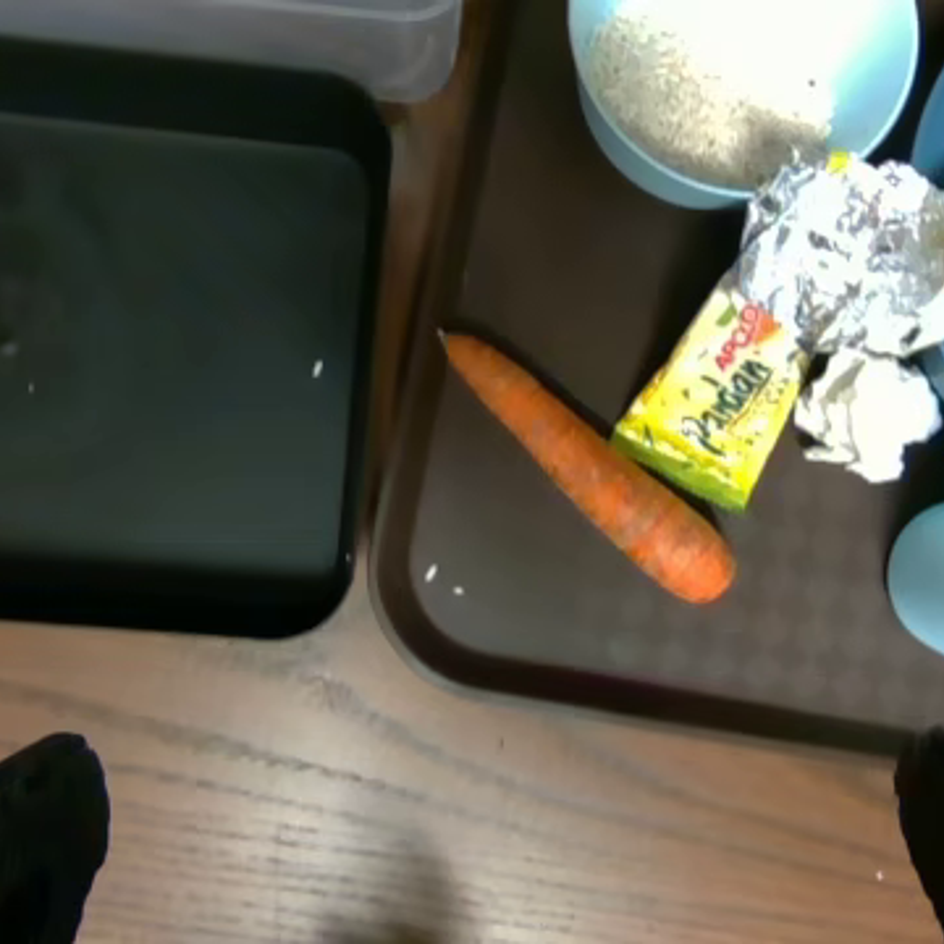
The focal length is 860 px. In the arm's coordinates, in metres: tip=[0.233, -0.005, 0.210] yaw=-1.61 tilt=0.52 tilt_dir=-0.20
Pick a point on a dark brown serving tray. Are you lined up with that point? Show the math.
Dark brown serving tray: pixel (517, 604)
Going straight down, the gripper lands at: (437, 601)
Gap right in the image: about 0.029 m
Gap up in the image: about -0.001 m
Image right, in the arm's axes = (cos(yaw), sin(yaw)) = (cos(-1.61), sin(-1.61)) = (-0.039, -0.999)
Image up, in the arm's axes = (-sin(yaw), cos(yaw)) = (0.999, -0.039)
Move = gap right * image right + gap up * image up = 0.029 * (-0.039, -0.999) + (-0.001) * (0.999, -0.039) = (-0.002, -0.029) m
New position = tip + move = (0.233, -0.005) + (-0.002, -0.029) = (0.231, -0.034) m
Length of the move = sqrt((-0.002)^2 + (-0.029)^2) = 0.029 m
Lined up (within 0.02 m)? 0.029 >= 0.02, so no
